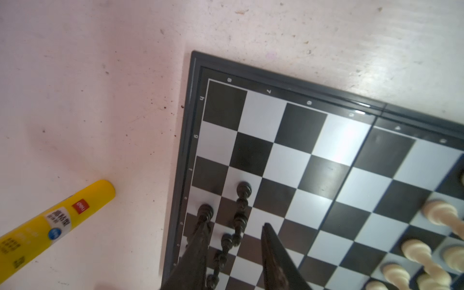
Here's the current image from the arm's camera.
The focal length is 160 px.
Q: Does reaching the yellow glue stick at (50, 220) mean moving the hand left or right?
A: My answer: left.
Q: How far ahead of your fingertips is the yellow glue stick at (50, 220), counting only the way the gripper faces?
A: 1.2 in in the pointing direction.
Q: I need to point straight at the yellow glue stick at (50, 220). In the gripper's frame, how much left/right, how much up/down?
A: It's 5.7 in left and 0.9 in down in the gripper's frame.
